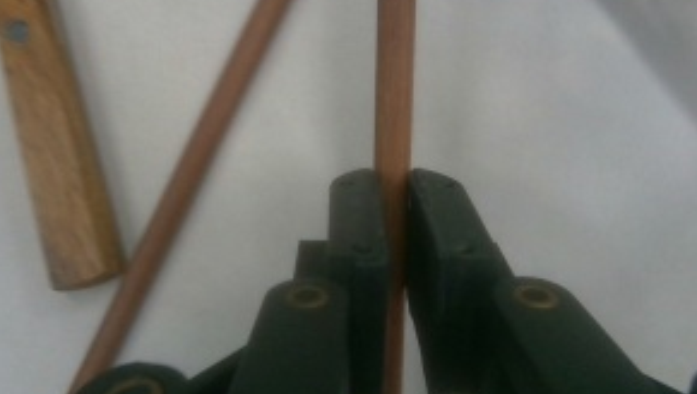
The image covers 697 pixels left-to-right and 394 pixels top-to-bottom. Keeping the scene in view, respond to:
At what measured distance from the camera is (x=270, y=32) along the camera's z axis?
0.130m

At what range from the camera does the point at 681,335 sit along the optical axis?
0.133 metres

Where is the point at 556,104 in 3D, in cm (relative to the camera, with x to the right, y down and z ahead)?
(5.3, -2.4, 13.2)

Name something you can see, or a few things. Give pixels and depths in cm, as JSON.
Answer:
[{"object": "brown wooden chopstick", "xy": [395, 32], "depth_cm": 8.9}]

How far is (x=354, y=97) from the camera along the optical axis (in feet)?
0.431

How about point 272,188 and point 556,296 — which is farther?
point 272,188

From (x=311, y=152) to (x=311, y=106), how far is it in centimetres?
1.2

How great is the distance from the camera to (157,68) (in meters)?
0.130

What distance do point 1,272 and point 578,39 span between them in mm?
157

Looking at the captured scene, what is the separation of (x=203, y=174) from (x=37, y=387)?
0.067 meters

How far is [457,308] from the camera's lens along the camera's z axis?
0.235 feet

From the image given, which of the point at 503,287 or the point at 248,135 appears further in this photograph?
the point at 248,135

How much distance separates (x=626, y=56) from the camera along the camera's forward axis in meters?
0.132

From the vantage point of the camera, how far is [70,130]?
0.120 meters

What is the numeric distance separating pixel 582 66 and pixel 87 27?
126mm

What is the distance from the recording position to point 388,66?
9.0 cm

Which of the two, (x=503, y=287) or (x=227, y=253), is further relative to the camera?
(x=227, y=253)

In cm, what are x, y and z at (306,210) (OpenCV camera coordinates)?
(-1.1, 0.3, 13.1)
